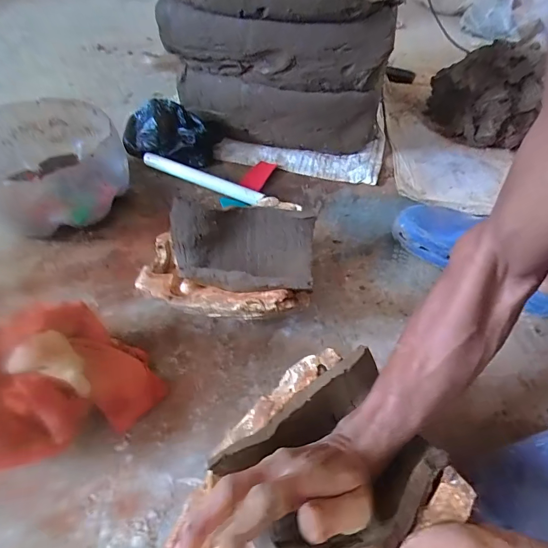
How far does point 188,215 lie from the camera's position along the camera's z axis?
1.555ft

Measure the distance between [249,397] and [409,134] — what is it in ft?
2.25

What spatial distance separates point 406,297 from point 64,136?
0.68 m

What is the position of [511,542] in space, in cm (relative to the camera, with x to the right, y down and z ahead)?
(16.1, 18.1, 23.5)

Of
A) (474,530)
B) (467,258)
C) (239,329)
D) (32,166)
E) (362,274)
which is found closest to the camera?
(474,530)

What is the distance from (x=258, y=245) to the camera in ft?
1.65

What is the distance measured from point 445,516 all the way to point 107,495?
12.90 inches

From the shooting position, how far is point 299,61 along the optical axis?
0.59 meters

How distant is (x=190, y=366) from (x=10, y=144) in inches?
20.81

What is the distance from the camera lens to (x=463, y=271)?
32.9 cm

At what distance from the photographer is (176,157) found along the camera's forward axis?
697 millimetres

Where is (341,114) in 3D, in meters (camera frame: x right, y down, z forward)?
(0.128, -0.301, 0.655)

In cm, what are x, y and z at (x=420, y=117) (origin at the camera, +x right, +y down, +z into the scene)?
(35.0, -37.2, 82.8)

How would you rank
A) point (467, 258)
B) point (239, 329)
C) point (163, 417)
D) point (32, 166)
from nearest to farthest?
point (467, 258) → point (163, 417) → point (239, 329) → point (32, 166)

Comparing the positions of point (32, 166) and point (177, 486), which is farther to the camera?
point (32, 166)

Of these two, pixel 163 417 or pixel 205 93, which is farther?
pixel 205 93

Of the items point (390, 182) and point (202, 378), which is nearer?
point (202, 378)

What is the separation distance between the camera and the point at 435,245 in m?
0.54

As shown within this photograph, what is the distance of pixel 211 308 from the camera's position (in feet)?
1.38

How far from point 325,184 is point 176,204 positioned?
0.33 metres

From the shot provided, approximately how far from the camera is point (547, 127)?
0.24m

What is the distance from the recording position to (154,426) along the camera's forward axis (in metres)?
0.41

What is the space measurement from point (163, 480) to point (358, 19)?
679 millimetres
